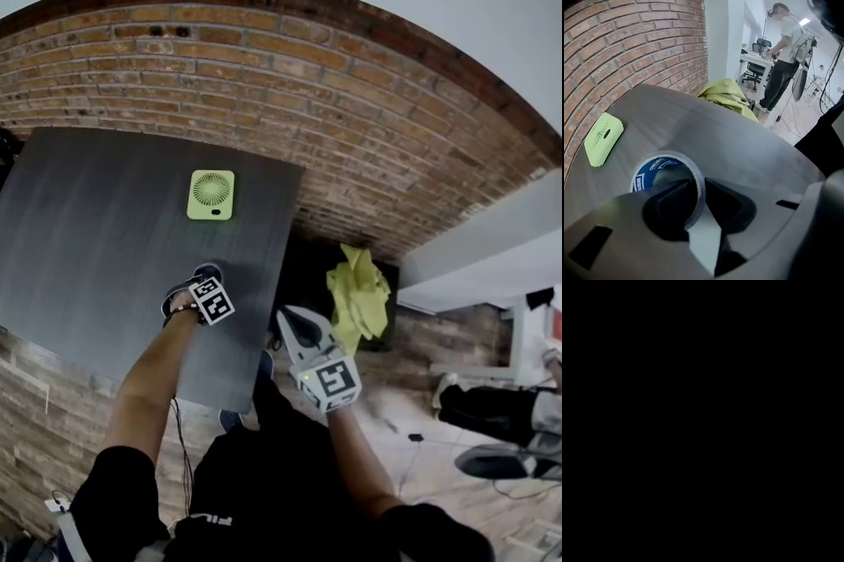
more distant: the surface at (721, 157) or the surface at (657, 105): surface at (657, 105)
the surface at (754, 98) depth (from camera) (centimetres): 150.1
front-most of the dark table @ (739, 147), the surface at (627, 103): dark table @ (739, 147)
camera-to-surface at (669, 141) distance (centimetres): 14.7
